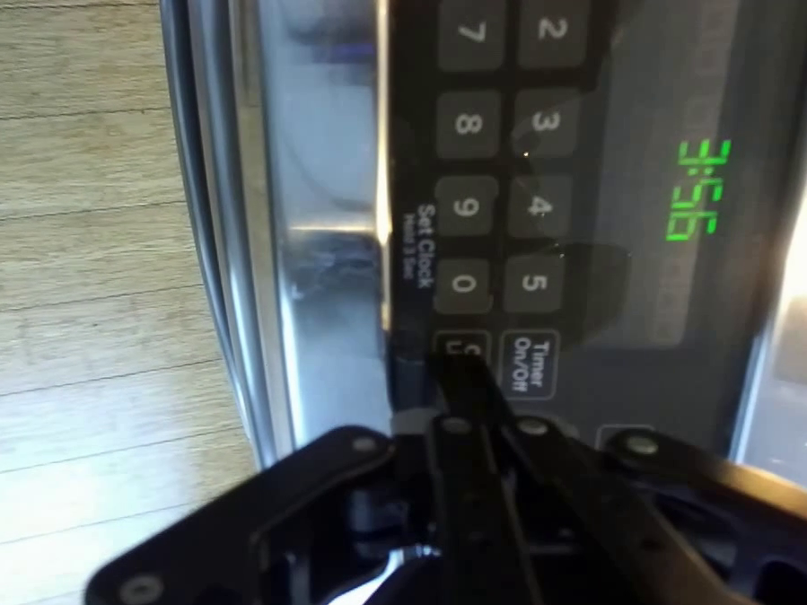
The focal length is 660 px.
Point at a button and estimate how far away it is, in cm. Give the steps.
Pixel: (466, 109)
Endpoints: (468, 92), (468, 158)
Size in pixels = 158 − 92 = 66 px
Actual size ≈ 1.4 cm
Depth = focal length × actual size ÷ size in pixels = 660 × 1.4 ÷ 66 = 14.0 cm
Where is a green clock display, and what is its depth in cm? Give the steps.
Pixel: (697, 194)
Endpoints: (691, 239), (706, 139)
Size in pixels = √((706 − 691)² + (239 − 139)²) = 101 px
Actual size ≈ 2.3 cm
Depth = focal length × actual size ÷ size in pixels = 660 × 2.3 ÷ 101 = 15.0 cm
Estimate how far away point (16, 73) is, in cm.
89.0
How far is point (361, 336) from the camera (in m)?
0.164
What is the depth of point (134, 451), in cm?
114.4
